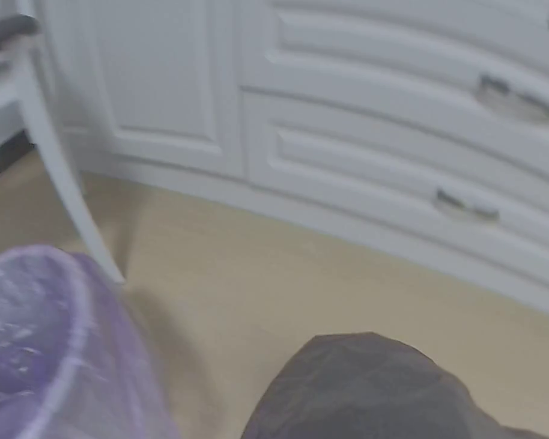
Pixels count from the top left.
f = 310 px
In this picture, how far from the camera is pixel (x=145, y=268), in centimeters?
I'd estimate 59.0 centimeters.
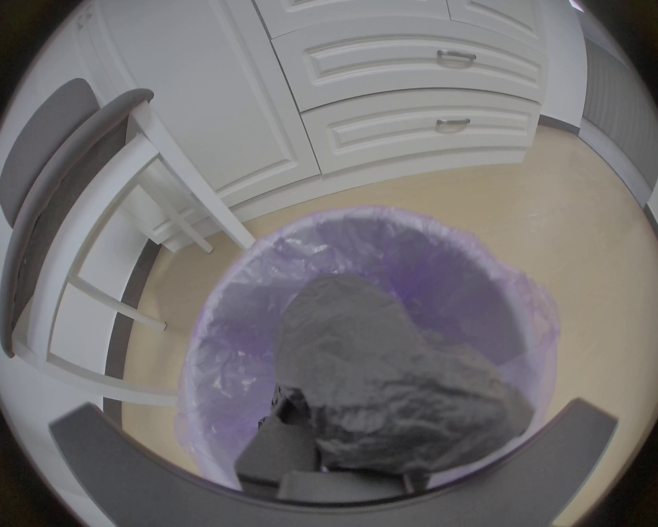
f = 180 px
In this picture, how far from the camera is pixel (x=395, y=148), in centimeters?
I'd estimate 42.4 centimeters.
